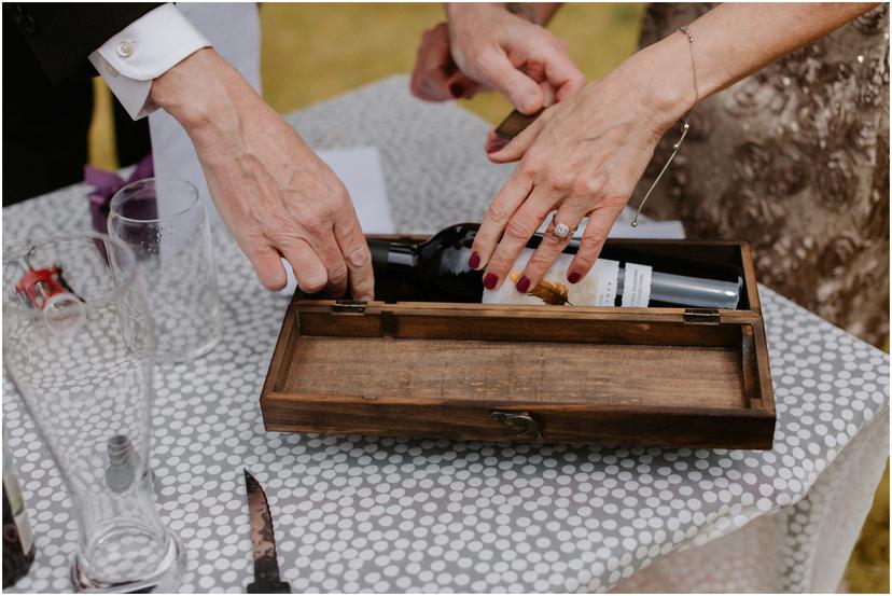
Pick the nearer of the open wooden box lid and the purple ribbon. Format: JSON
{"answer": "open wooden box lid"}
what is distance between the silver chain bracelet @ (683, 125) and the open wooden box lid @ (528, 370)
(in meters) A rough figure will do. Format: JSON
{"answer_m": 0.25}
longest dimension the open wooden box lid
(in meters) A rough figure will do. Format: JSON
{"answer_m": 0.33}
0.085 metres: is the dark wine bottle @ (465, 285) wider than that? Format: JSON
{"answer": false}
real length of the dark wine bottle @ (465, 285), in meters? A rough figure will do. Format: JSON
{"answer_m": 0.27}
